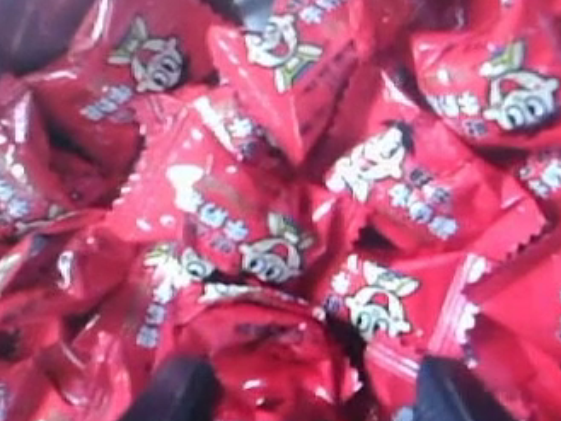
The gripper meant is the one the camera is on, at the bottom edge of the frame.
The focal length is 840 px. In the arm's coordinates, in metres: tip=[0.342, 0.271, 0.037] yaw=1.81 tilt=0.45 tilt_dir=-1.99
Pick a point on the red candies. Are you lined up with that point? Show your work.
Red candies: at (289, 236)
Going straight down, the gripper lands at: (364, 367)
Offset right in the picture ≈ -0.014 m
Offset up in the picture ≈ 0.022 m
Picture right, in the arm's axes = (cos(yaw), sin(yaw)) = (cos(1.81), sin(1.81)) = (-0.237, 0.972)
Picture up, in the arm's axes = (-sin(yaw), cos(yaw)) = (-0.972, -0.237)
Move = offset right × picture right + offset up × picture up = -0.014 × (-0.237, 0.972) + 0.022 × (-0.972, -0.237) = (-0.018, -0.019) m
Target = tip + move = (0.342, 0.271) + (-0.018, -0.019) = (0.324, 0.252) m
Length of the move = √((-0.018)² + (-0.019)²) = 0.026 m
Lined up (within 0.02 m)? 0.026 ≥ 0.02, so no
